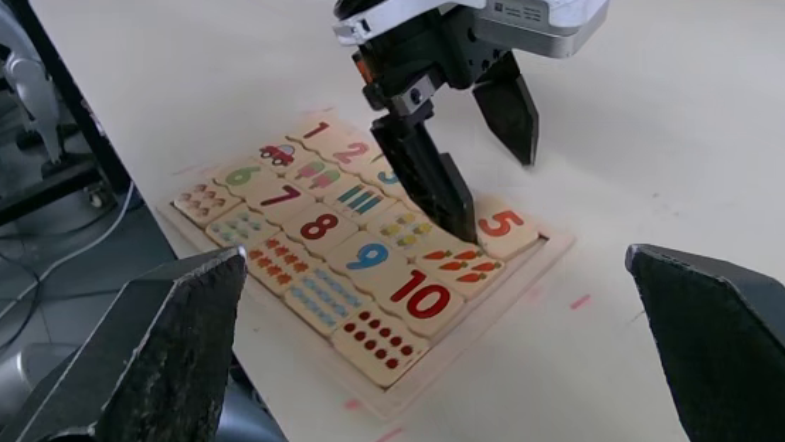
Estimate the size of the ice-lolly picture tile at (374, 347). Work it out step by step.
Physical size ≈ 2.7 cm
Endpoints: (358, 367), (399, 320)
Size in pixels = √((399 - 358)² + (367 - 320)²) = 62 px
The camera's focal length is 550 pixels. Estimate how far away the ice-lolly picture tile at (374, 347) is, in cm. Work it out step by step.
Distance from the camera = focal length × physical size / size in pixels = 550 × 2.7 / 62 = 24.0 cm
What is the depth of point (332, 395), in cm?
22.2
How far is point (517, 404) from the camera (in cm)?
21.0
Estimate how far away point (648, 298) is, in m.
0.096
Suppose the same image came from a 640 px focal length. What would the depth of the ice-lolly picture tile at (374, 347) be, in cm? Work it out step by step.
Distance from the camera = focal length × physical size / size in pixels = 640 × 2.7 / 62 = 27.9 cm
